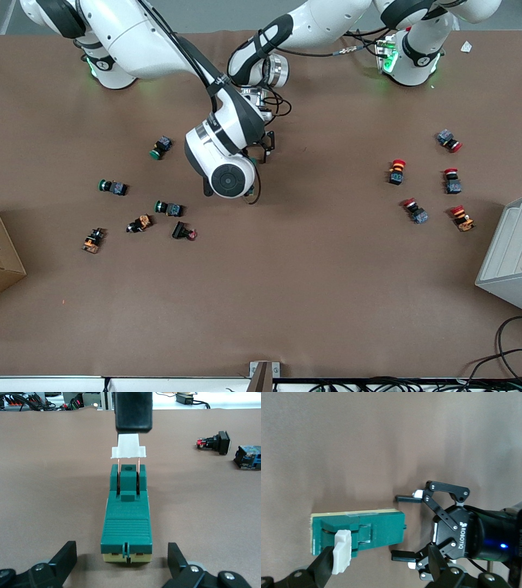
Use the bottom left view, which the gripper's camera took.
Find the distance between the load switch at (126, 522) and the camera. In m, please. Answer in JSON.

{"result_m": 0.143}

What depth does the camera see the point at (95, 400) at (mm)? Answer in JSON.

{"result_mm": 689}

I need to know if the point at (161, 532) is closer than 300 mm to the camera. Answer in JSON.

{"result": true}

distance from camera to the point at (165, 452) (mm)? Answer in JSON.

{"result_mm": 331}

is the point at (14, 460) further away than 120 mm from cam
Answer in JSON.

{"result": true}

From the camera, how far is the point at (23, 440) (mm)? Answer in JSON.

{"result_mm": 385}

